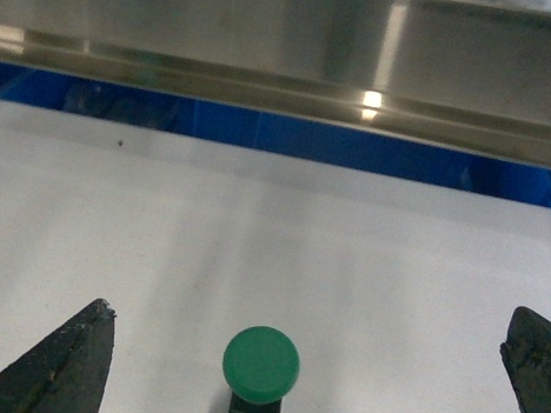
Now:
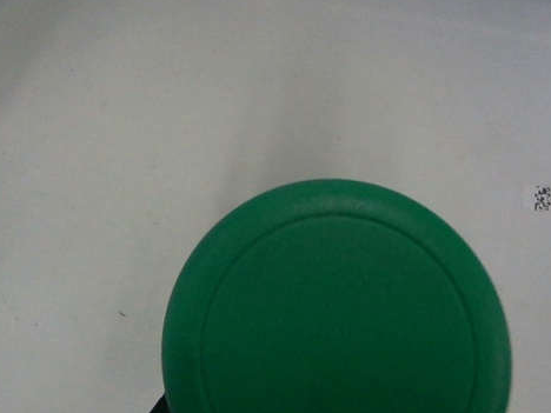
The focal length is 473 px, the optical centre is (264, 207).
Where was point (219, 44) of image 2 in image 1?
[199, 276]
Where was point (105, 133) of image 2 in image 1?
hidden
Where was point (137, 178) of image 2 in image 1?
out of view
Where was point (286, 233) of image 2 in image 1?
moved
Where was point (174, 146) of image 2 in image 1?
[142, 411]
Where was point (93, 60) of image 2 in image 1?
[68, 292]
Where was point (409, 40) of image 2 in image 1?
[390, 277]
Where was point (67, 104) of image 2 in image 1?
hidden
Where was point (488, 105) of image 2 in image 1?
[469, 362]
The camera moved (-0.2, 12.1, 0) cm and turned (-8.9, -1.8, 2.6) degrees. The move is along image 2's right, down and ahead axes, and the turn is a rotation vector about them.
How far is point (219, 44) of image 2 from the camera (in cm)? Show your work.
In image 1: (199, 276)
Lens distortion: small
Corrected for the turn = (199, 276) rotated by (8.9, 1.8, -2.6) degrees = (216, 204)
Disparity in y = 204 − 44 = 160 px
Pixels from centre = 204 − 207 = -3 px
Depth = (focal length × move down − pixels from centre × move ahead) ÷ disparity = (473 × 12.1 − (-3) × 0) ÷ 160 = (5723.3 − 0) ÷ 160 = 5723.3 ÷ 160 = 35.8 cm
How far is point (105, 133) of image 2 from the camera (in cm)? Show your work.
In image 1: hidden, so can't triangulate
Depth by eye ≈ 30.6 cm
